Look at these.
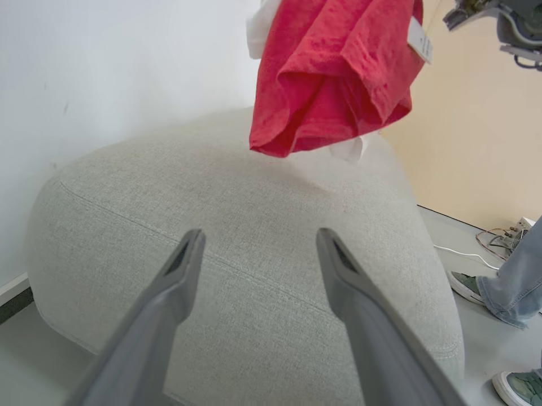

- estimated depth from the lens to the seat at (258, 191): 360 millimetres
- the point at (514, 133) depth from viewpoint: 1375 millimetres
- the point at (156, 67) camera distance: 591 millimetres
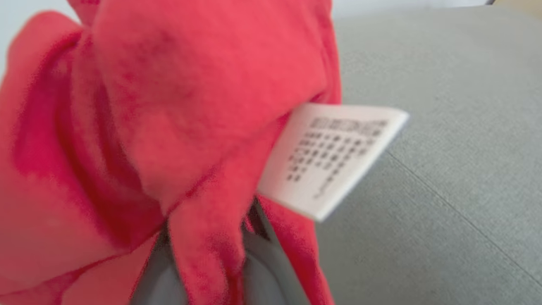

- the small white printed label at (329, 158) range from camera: 76 millimetres
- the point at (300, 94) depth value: 90 millimetres
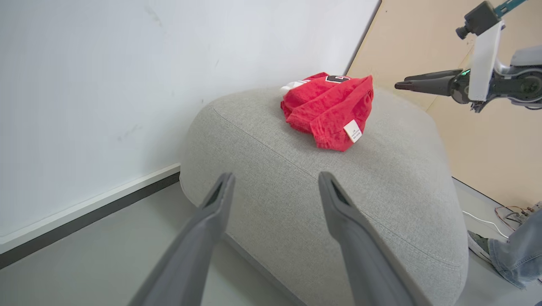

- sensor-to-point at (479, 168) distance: 1295 millimetres
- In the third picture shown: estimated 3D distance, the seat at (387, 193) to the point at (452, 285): 145 millimetres
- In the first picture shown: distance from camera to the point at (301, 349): 258 millimetres
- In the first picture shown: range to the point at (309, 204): 366 millimetres
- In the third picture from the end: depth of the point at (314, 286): 276 millimetres
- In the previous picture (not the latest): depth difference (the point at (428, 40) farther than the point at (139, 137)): 479 millimetres
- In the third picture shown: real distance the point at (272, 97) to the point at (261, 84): 322 millimetres
